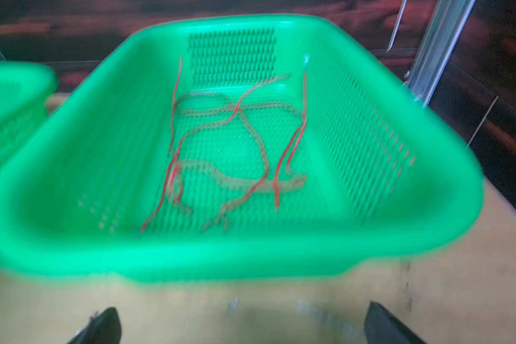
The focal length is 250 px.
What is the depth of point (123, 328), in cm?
17.2
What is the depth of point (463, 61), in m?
0.349
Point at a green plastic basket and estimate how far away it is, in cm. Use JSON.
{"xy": [387, 198], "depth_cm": 17.3}
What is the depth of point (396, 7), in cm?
36.9
